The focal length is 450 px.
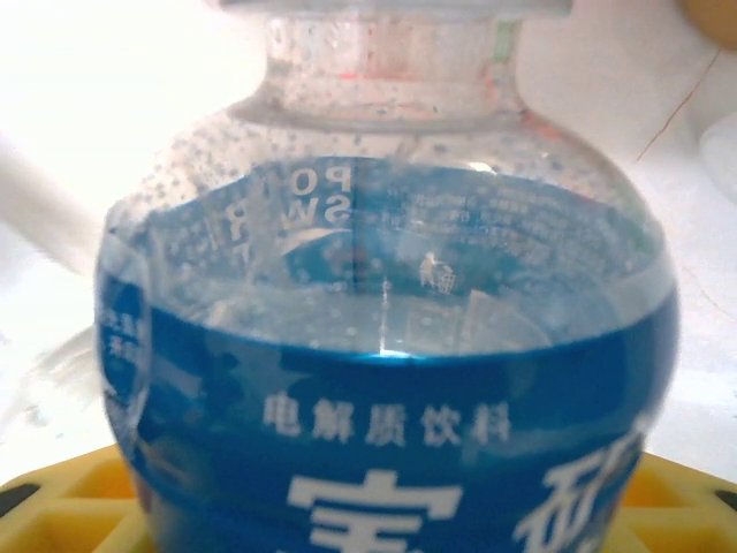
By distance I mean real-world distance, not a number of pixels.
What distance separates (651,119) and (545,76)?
4.2 cm

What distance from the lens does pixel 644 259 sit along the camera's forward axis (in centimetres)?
17.1

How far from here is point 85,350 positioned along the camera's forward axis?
0.212 meters

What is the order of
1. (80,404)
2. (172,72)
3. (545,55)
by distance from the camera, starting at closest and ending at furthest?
(545,55) → (172,72) → (80,404)

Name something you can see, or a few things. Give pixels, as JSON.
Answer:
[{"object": "blue-labelled bottle", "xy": [380, 380]}]

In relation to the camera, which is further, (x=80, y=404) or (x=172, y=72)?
(x=80, y=404)

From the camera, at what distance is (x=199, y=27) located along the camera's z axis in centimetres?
18.3

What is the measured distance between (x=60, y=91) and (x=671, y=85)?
0.822 ft

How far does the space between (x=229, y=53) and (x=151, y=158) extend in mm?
58

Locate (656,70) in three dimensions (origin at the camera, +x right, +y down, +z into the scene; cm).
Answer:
(10.6, -7.5, 16.3)

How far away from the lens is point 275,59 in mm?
186

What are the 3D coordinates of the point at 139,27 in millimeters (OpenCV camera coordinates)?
(-94, -104, 186)

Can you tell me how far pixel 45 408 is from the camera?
8.89 inches

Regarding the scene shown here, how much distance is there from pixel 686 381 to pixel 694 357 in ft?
0.038

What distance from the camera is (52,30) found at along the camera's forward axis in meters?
0.192

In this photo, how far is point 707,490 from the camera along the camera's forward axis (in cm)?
6.3

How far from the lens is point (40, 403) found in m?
0.223

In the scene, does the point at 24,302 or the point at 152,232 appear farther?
the point at 24,302
